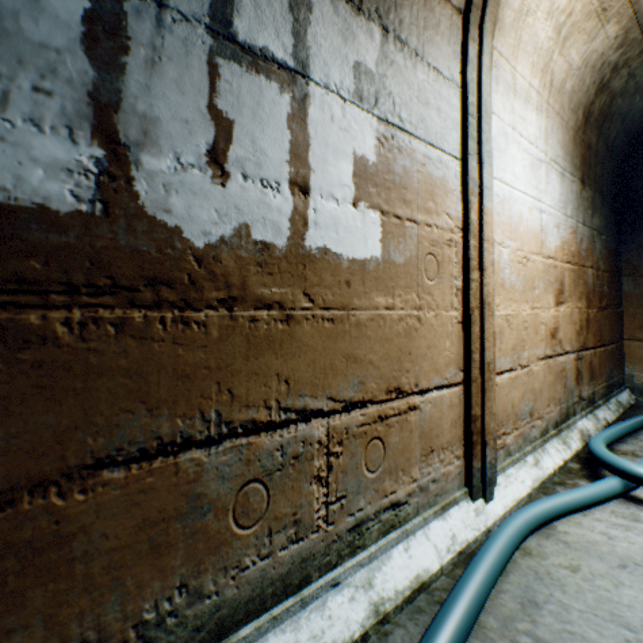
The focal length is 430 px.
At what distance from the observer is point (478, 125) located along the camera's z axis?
6.34 feet

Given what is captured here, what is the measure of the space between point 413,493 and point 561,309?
2.00 m

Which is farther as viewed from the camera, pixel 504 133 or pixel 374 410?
pixel 504 133

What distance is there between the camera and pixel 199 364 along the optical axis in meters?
0.99

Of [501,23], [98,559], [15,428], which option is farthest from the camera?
[501,23]

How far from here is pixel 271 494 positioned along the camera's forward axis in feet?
3.81

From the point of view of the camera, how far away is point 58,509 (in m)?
0.79

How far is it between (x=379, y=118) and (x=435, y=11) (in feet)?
2.25

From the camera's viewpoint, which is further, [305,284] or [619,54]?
[619,54]

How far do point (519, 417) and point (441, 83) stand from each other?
69.0 inches

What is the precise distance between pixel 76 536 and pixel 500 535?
151cm

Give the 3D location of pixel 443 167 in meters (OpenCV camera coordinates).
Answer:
(0.51, -0.66, 1.80)

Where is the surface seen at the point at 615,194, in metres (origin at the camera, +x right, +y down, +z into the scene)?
(2.93, -1.29, 4.36)

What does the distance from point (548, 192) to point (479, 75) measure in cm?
122

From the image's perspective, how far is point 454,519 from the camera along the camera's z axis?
5.96 ft

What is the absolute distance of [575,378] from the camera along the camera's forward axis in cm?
328

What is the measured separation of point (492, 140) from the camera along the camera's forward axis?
85.0 inches

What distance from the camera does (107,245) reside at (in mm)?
821

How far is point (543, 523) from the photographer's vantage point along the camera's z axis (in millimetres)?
1978

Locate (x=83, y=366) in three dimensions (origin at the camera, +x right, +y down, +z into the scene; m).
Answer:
(-0.45, 0.08, 0.80)

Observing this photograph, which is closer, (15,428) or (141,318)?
(15,428)

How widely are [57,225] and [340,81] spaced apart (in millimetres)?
965

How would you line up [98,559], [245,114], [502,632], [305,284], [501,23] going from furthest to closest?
[501,23] > [502,632] > [305,284] > [245,114] > [98,559]
